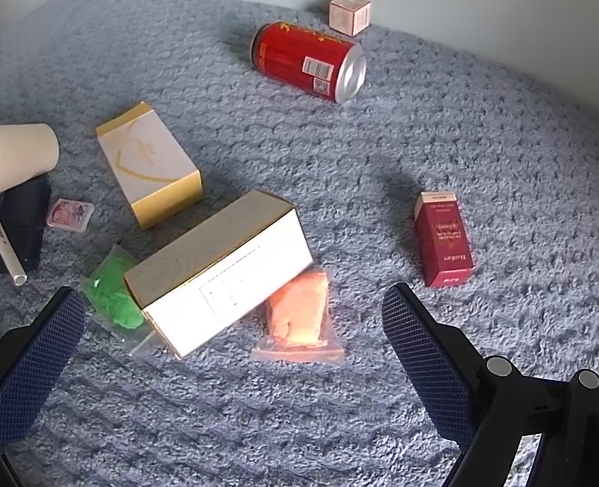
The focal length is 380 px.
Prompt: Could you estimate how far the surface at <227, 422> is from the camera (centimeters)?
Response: Around 22.5 cm.

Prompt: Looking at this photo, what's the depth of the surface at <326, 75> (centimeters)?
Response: The surface at <326, 75> sits about 33.5 cm away.

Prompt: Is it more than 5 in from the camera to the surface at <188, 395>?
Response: Yes.

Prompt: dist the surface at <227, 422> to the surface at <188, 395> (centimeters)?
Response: Close to 3.3 cm.

